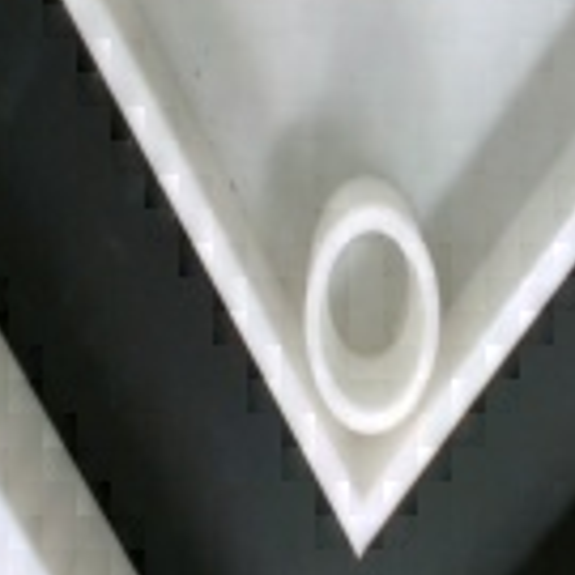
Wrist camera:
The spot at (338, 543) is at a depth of 20cm.
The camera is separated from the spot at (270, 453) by 20cm.
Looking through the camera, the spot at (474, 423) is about 19cm away.
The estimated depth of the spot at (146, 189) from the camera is 19cm.
